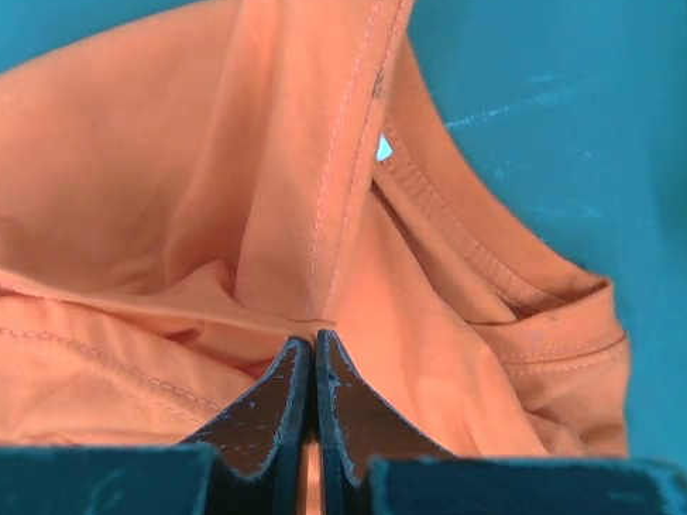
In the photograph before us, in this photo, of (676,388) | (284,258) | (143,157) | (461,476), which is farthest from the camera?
(676,388)

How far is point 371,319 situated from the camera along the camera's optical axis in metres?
0.19

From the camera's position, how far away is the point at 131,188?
19.4cm

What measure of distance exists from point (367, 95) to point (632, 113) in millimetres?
113

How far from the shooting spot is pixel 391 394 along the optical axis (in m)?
0.19

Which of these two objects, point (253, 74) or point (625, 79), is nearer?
point (253, 74)

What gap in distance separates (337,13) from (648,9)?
121 millimetres

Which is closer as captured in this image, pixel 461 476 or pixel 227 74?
pixel 461 476

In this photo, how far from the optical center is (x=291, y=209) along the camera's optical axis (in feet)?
0.53

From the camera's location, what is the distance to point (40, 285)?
0.17m

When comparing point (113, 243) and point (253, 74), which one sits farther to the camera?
point (113, 243)

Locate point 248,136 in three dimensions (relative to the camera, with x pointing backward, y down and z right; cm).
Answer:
(-18.1, -4.0, -3.1)

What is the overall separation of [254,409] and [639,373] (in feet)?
0.63

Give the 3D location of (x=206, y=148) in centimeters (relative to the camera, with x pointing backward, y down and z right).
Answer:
(-18.4, -3.6, -4.6)

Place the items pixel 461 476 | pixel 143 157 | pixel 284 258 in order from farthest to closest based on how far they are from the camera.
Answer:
pixel 143 157 → pixel 284 258 → pixel 461 476

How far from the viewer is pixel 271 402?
9.3 centimetres

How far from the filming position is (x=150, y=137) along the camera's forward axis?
0.19 m

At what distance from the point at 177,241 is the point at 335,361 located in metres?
0.10

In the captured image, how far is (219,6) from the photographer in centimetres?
18.6

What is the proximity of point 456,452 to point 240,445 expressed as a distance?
139 mm

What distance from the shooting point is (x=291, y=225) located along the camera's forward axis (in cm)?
16.3

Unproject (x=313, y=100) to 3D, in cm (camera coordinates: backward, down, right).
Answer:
(-15.4, -4.3, -0.8)
